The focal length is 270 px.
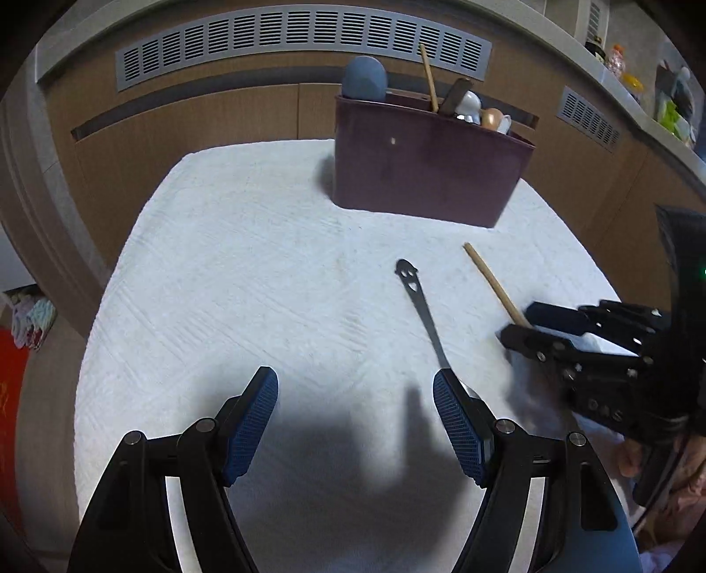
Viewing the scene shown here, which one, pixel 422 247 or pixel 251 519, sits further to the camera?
pixel 422 247

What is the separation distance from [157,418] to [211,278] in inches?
4.15

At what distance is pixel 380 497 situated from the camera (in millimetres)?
107

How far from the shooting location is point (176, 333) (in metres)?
0.148

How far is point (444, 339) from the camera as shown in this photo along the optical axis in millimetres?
169

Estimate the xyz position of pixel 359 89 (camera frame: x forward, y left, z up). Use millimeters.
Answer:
(156, -4, 153)

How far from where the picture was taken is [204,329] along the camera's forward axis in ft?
0.502

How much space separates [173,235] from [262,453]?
0.197 m

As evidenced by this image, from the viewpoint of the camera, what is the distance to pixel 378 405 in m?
0.138

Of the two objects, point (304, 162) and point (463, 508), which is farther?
point (304, 162)

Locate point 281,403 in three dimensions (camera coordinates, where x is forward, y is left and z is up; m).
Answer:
(0.133, 0.039, -0.056)

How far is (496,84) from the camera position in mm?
305

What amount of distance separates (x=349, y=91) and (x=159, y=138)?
360 mm

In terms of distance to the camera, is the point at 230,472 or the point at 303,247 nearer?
the point at 230,472

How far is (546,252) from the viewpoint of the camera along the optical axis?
250 mm

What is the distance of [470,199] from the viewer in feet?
0.761

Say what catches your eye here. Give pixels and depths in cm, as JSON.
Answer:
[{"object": "stick", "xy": [492, 282], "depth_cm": 20.5}]

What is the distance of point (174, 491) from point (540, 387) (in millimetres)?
235
